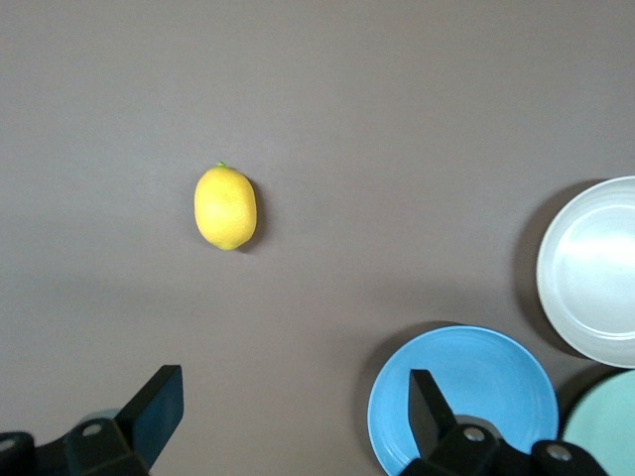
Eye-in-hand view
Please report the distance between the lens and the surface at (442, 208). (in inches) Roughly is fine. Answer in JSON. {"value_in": 17}
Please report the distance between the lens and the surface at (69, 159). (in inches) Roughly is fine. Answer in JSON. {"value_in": 17}
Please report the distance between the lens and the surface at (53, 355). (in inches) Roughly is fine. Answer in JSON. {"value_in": 18}
